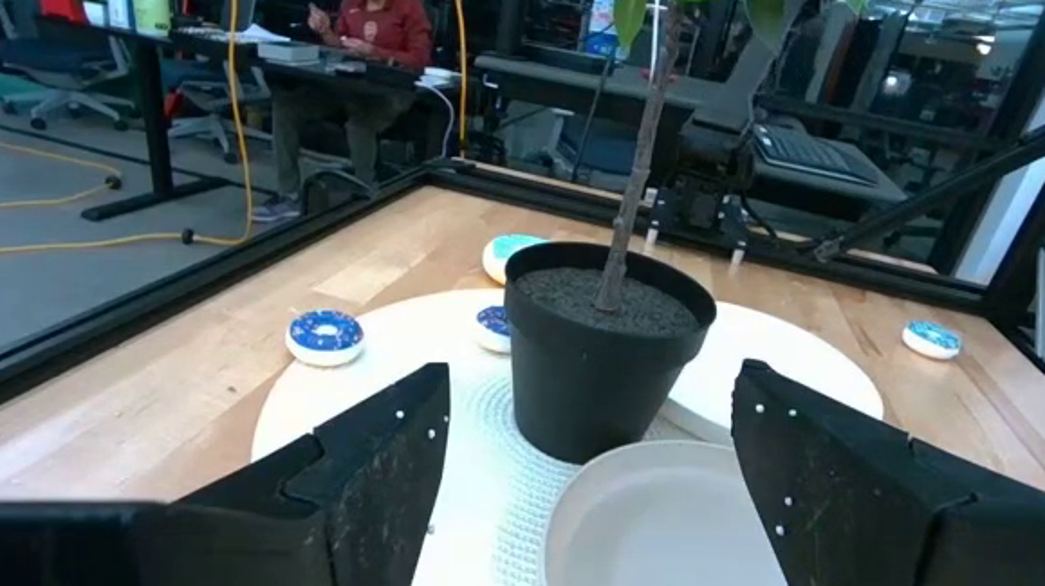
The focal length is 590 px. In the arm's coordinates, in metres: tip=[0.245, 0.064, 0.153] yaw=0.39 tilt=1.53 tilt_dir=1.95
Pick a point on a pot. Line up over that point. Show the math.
Pot: pixel (603, 348)
Spot straight below the gripper: below the image
Offset right in the image ≈ 0.034 m
Offset up in the image ≈ 0.162 m
Image right, in the arm's axes = (cos(yaw), sin(yaw)) = (cos(0.39), sin(0.39)) = (0.925, 0.380)
Image up, in the arm's axes = (-sin(yaw), cos(yaw)) = (-0.380, 0.925)
Move = offset right × image right + offset up × image up = 0.034 × (0.925, 0.380) + 0.162 × (-0.380, 0.925) = (-0.030, 0.163) m
Target = tip + move = (0.245, 0.064) + (-0.030, 0.163) = (0.215, 0.227) m
Length of the move = √((-0.030)² + 0.163²) = 0.166 m
Lined up already (within 0.02 m)? 0.166 ≥ 0.02, so no
